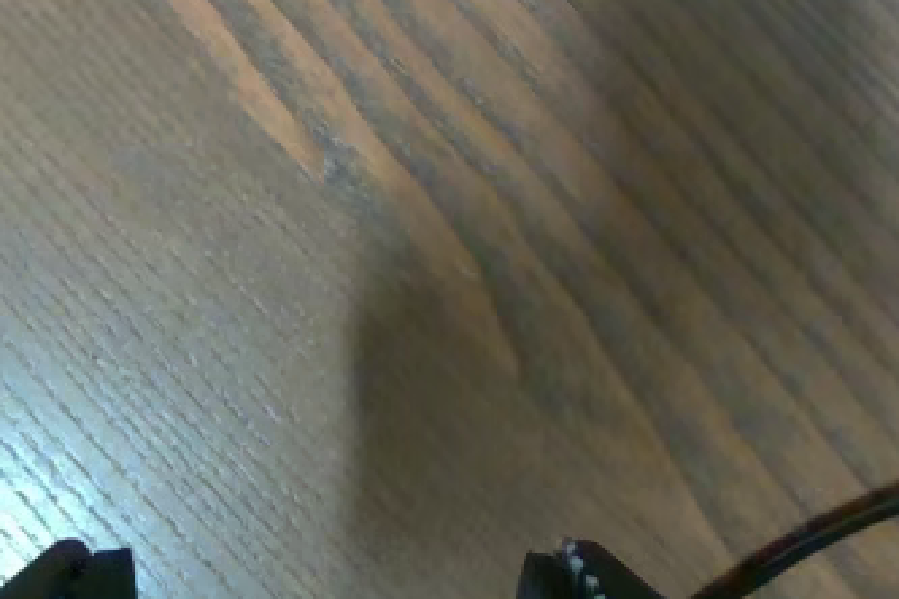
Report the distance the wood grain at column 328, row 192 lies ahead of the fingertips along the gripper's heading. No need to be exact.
0.11 metres from the fingertips.
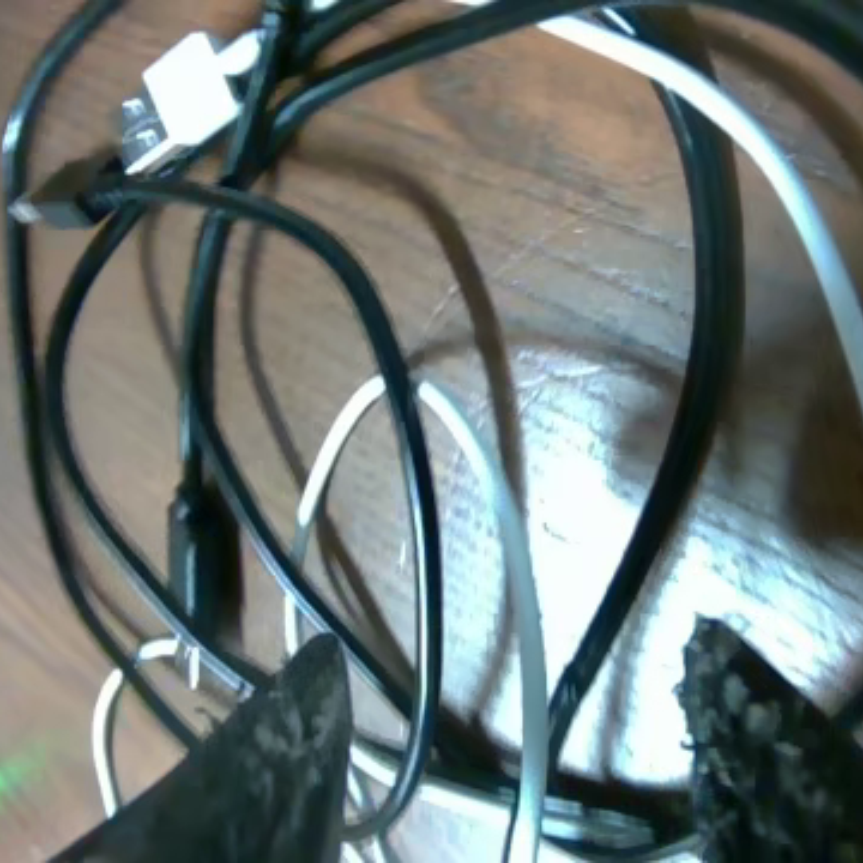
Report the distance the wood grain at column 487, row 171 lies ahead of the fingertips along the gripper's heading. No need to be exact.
0.05 metres from the fingertips.
